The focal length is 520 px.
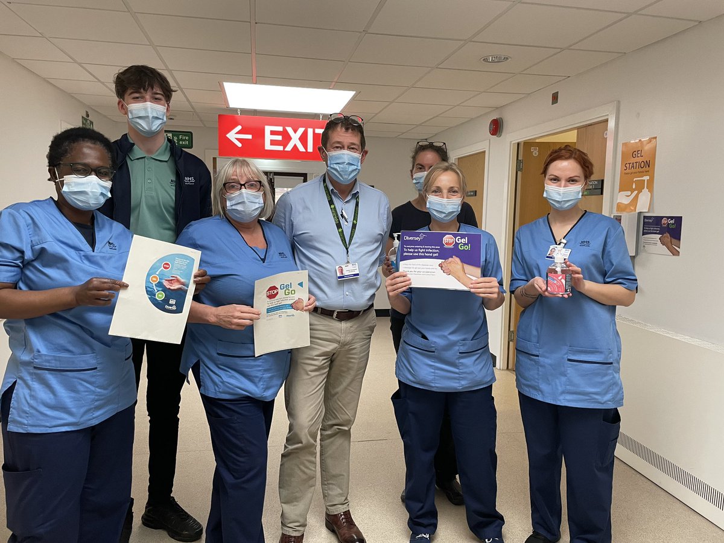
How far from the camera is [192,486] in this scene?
2.72 meters

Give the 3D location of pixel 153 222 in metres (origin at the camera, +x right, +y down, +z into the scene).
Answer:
(-0.80, -0.19, 1.99)

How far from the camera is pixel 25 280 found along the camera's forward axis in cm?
143

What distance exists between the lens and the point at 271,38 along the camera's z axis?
320cm

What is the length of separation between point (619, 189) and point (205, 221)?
2.74 meters

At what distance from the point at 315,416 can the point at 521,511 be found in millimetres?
1234

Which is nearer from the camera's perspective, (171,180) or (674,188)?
(171,180)

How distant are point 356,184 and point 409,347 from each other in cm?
71

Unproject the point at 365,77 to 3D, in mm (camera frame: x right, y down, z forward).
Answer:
(26, -1508, 4023)

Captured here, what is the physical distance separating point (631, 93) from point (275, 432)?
3194mm

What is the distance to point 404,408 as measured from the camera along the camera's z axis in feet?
7.17

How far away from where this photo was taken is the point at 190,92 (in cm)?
462

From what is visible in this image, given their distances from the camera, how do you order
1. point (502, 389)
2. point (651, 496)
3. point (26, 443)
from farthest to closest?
point (502, 389)
point (651, 496)
point (26, 443)

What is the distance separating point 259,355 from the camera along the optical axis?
69.6 inches

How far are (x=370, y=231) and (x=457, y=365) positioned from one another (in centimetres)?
64

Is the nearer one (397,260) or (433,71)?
(397,260)

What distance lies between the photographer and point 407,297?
2168 mm

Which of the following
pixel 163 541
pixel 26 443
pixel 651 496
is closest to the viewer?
pixel 26 443

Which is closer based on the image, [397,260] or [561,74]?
[397,260]

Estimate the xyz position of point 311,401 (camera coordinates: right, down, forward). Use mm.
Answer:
(-203, 518, 2062)

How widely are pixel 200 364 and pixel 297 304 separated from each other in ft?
1.33

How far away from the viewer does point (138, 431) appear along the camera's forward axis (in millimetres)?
3424

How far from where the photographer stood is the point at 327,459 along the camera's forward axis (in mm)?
2262
